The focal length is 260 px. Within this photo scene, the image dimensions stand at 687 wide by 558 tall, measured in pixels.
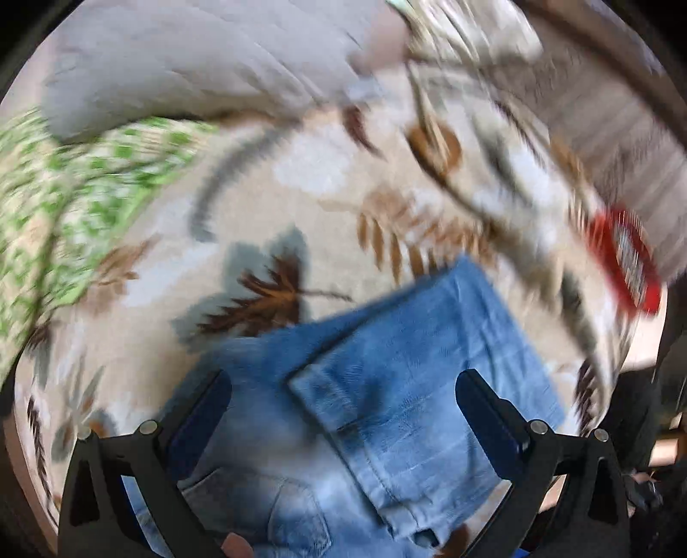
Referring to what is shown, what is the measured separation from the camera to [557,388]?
7.80 inches

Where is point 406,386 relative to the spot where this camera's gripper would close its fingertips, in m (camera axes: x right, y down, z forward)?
(0.048, 0.032, 0.050)

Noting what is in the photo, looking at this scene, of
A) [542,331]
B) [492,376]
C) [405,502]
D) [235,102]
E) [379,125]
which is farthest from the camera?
[379,125]

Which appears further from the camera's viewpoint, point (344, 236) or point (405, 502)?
point (344, 236)

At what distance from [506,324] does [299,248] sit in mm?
202

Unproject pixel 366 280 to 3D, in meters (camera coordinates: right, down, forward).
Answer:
(0.023, -0.012, 0.237)

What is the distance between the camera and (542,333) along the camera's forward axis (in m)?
0.219

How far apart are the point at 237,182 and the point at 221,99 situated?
13.2 centimetres

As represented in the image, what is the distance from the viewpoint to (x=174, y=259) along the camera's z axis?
235mm

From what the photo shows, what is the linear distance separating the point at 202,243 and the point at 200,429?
0.711 ft

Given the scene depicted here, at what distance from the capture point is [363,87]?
351mm

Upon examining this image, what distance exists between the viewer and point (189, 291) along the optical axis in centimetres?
22.4

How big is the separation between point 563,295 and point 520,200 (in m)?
0.122

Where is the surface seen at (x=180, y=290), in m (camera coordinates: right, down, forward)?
(-0.158, -0.004, 0.224)

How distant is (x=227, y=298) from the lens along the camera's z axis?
22.4cm

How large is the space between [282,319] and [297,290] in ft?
0.095

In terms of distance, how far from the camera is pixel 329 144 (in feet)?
0.973

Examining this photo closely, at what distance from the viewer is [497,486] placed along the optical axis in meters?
0.160

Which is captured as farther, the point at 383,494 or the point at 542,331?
the point at 542,331

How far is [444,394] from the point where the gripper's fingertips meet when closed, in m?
0.101

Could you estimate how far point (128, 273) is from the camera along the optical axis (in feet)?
0.740

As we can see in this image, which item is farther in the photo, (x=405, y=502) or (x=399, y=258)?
(x=399, y=258)

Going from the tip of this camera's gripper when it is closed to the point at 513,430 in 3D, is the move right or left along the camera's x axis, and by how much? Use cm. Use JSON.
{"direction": "right", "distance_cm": 5.6}

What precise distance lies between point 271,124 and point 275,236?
198 millimetres

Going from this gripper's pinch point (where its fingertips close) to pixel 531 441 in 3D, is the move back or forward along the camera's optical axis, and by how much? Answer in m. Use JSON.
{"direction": "back", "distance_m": 0.074}

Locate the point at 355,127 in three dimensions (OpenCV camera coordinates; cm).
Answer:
(1.9, -23.1, 31.1)

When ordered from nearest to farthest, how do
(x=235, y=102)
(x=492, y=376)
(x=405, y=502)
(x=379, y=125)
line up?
1. (x=405, y=502)
2. (x=492, y=376)
3. (x=235, y=102)
4. (x=379, y=125)
